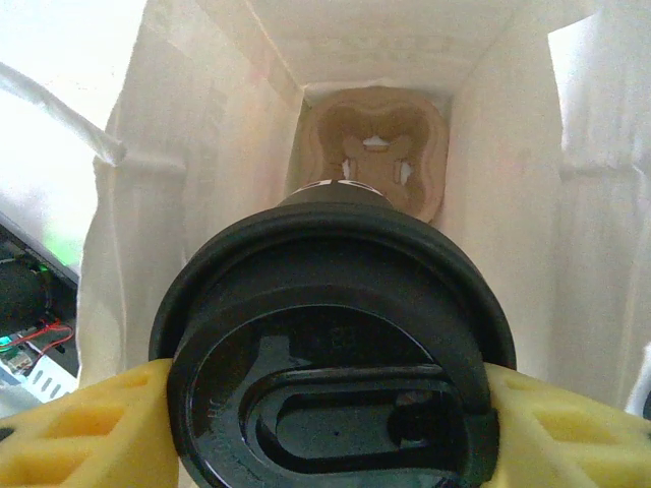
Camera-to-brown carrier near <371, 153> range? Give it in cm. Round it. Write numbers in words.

thirty-one centimetres

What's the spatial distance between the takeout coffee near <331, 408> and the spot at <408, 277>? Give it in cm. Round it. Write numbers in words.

three centimetres

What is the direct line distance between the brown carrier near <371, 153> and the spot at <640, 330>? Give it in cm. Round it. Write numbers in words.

twenty-three centimetres

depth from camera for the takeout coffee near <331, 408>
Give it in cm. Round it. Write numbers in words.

eight centimetres

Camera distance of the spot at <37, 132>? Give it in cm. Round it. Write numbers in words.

thirty-six centimetres

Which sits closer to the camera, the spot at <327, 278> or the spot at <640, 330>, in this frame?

the spot at <327, 278>

